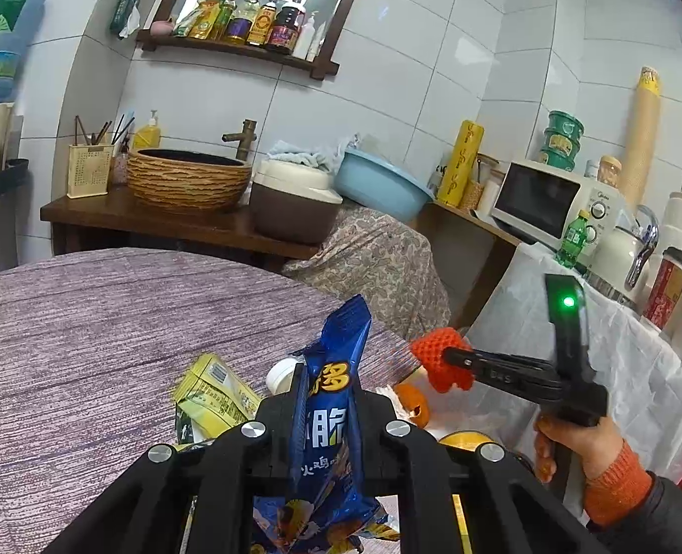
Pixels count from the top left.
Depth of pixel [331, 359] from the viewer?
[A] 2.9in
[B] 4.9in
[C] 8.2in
[B]
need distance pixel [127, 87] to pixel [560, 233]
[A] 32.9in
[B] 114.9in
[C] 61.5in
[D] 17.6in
[C]
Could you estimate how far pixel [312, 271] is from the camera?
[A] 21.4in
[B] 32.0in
[B]
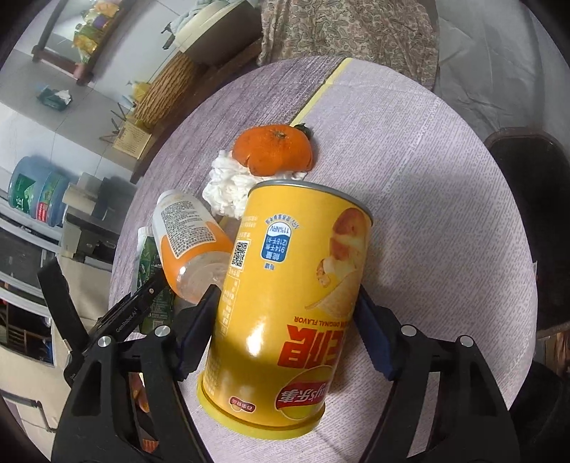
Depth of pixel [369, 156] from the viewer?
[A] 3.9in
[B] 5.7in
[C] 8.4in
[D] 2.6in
[B]
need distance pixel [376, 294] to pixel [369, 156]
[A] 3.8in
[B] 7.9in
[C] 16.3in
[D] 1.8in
[A]
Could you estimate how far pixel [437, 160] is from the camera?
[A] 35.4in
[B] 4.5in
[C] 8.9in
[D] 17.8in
[B]
